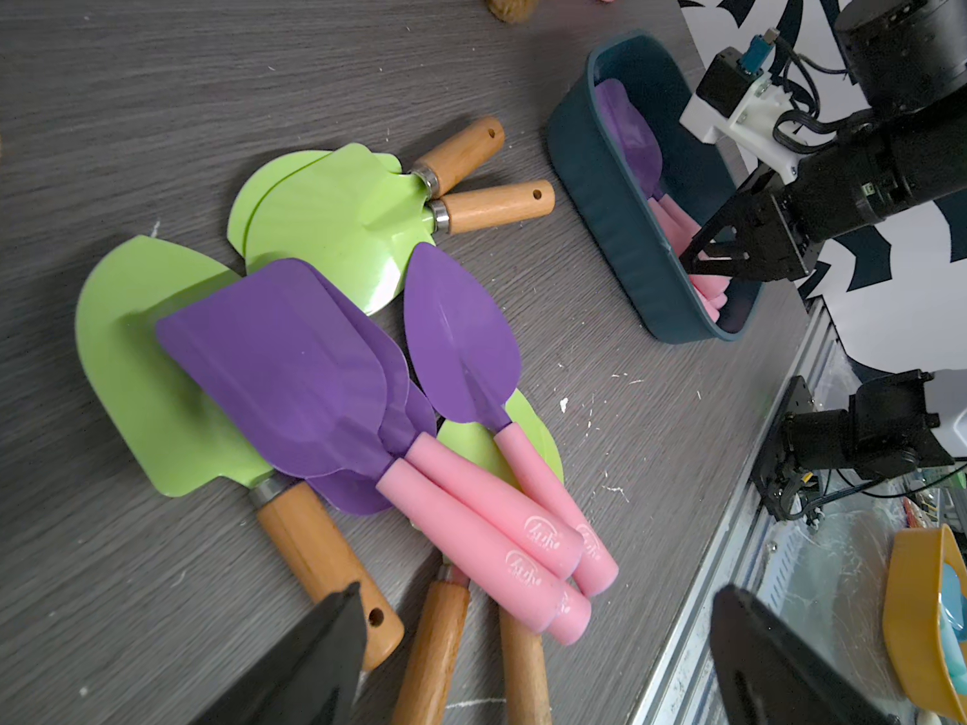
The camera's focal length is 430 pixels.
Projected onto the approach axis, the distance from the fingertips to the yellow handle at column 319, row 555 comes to 0.065 m.
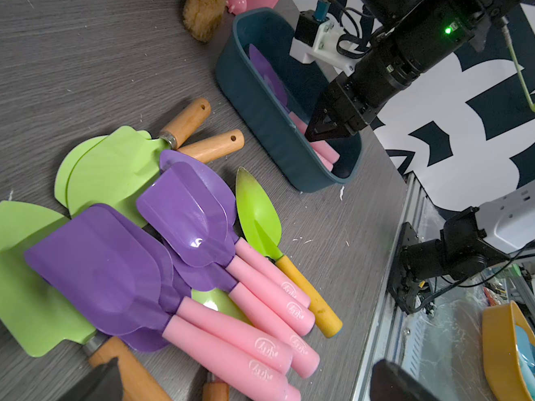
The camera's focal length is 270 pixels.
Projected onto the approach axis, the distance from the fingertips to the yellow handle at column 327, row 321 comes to 0.162 m.
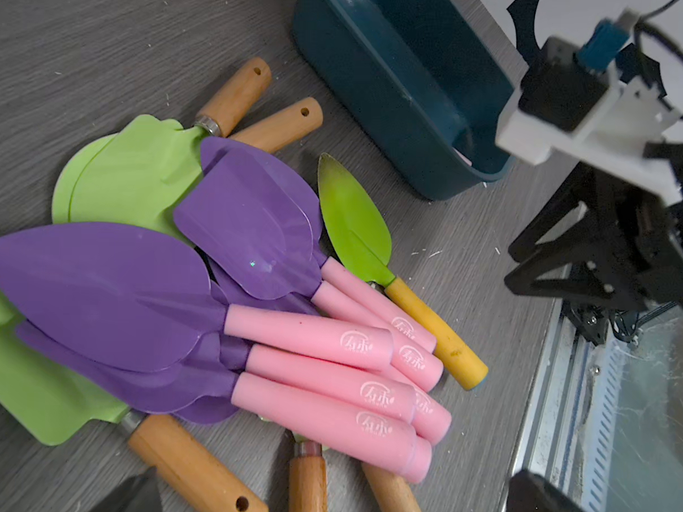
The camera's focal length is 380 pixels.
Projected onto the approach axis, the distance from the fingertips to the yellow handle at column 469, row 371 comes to 0.168 m.
